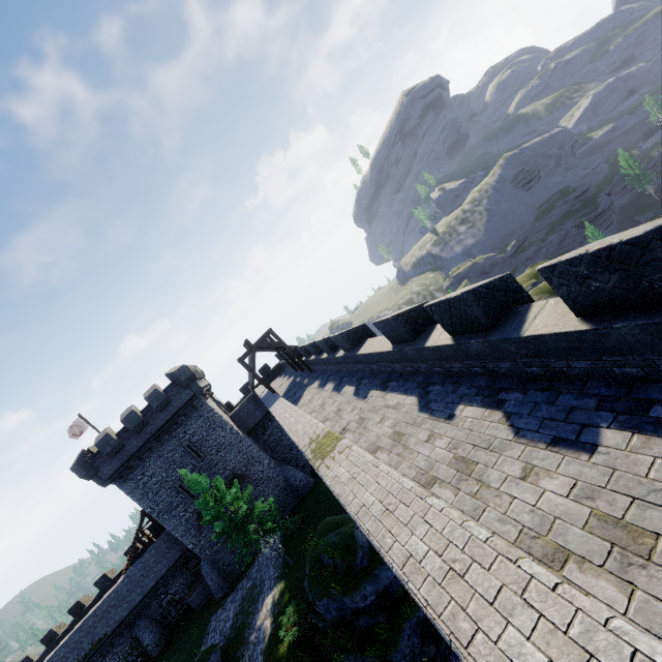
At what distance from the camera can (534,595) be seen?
105 inches

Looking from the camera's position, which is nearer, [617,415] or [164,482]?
[617,415]

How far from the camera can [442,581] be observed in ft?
11.0

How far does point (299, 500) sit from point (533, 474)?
31358 mm

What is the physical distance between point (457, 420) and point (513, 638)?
459 cm

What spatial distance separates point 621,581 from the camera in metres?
3.17

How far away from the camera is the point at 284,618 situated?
18625 mm

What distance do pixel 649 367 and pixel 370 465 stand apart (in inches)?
170

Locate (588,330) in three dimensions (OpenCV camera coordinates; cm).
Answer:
(350, -1, 451)

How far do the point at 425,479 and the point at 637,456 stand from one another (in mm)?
3313

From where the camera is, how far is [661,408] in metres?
4.10

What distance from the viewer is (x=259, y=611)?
23047mm

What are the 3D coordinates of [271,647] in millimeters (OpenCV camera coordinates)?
(-3481, 18497, 19375)

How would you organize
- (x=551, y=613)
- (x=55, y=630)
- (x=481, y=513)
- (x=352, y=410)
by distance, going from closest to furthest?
(x=551, y=613)
(x=481, y=513)
(x=352, y=410)
(x=55, y=630)

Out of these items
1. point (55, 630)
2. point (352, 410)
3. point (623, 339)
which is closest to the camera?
point (623, 339)

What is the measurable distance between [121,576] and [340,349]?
110 feet

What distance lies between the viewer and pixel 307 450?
29.9 ft

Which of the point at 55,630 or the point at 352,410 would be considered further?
the point at 55,630

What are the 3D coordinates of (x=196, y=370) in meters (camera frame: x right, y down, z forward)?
(-14.29, 4.21, 35.03)

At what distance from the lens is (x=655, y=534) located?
10.7ft

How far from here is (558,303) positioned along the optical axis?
18.0 ft

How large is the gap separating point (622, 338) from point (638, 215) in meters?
107

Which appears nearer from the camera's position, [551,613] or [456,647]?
[551,613]
